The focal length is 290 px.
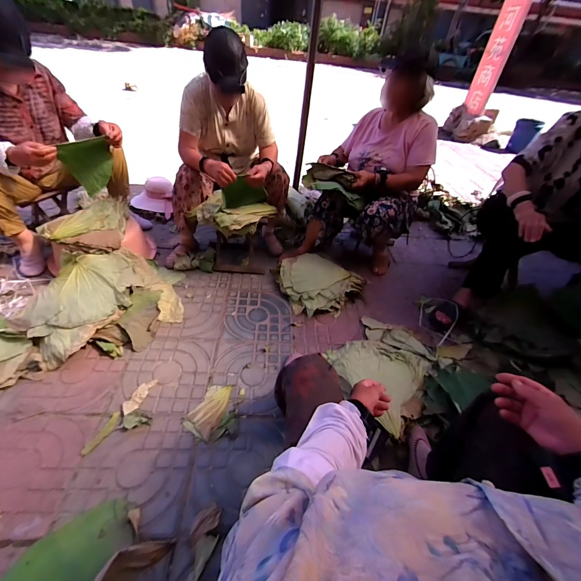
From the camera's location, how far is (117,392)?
972 millimetres

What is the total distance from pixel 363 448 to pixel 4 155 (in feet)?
5.171

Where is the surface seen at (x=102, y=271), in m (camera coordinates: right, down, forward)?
(-0.770, -0.078, 1.203)

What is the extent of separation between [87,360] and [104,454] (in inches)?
13.95

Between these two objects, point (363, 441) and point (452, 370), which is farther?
point (452, 370)

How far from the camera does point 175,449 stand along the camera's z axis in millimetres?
869

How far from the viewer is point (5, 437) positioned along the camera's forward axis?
2.772 feet

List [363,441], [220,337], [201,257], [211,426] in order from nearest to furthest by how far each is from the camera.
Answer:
[363,441]
[211,426]
[220,337]
[201,257]

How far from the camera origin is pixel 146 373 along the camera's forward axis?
1033 millimetres

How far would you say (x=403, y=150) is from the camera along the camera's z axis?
1.332 metres

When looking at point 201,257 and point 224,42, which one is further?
point 201,257

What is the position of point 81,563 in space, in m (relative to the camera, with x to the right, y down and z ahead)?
(-0.471, 0.615, 0.663)

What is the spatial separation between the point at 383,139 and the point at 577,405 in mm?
1368

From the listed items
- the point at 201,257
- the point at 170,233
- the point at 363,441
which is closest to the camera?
the point at 363,441

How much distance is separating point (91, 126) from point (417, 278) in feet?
5.645

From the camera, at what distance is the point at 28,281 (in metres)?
1.285

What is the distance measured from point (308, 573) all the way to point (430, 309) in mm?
1366

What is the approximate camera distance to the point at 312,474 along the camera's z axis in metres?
0.407

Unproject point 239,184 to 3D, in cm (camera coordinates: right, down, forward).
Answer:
(-21.9, -45.7, 126.2)

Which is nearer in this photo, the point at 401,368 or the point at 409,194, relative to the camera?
the point at 401,368

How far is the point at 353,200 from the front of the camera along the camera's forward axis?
134.4 cm

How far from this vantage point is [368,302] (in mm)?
1501

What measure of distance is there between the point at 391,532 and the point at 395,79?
1591 mm
